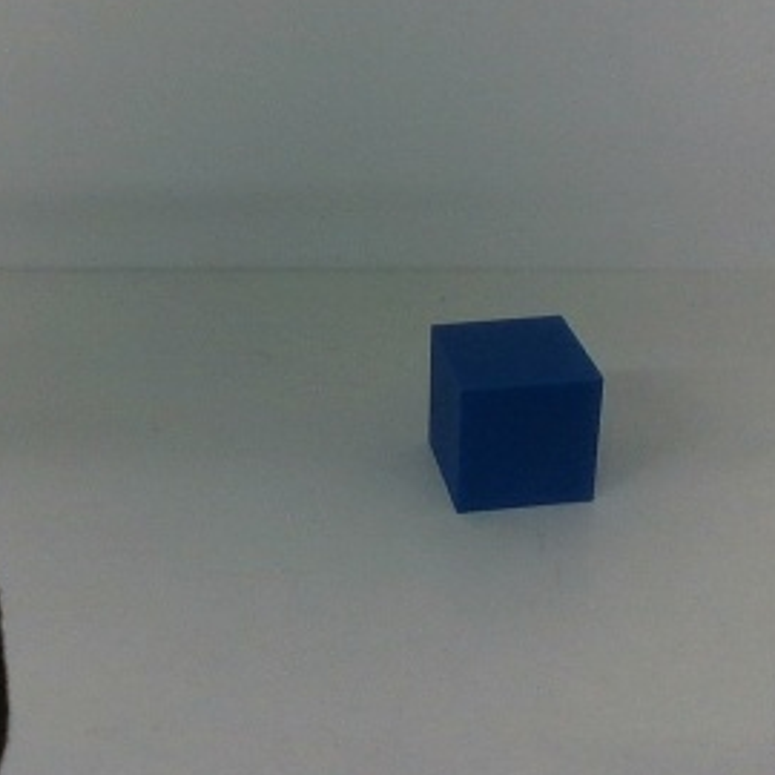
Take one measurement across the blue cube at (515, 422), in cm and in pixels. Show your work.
Actual span ≈ 6.8 cm
Endpoints: (508, 318), (522, 507)
Apparent span = √((522 − 508)² + (507 − 318)²) = 190 px
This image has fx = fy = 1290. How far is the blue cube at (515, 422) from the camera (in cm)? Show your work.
Distance from the camera = focal length × actual span ÷ apparent span = 1290 × 6.8 ÷ 190 = 46.2 cm
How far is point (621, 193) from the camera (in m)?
0.63
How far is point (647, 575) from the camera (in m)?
0.43
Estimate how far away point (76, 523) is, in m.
0.46
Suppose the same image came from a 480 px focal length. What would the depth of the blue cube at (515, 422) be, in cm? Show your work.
Distance from the camera = focal length × actual span ÷ apparent span = 480 × 6.8 ÷ 190 = 17.2 cm
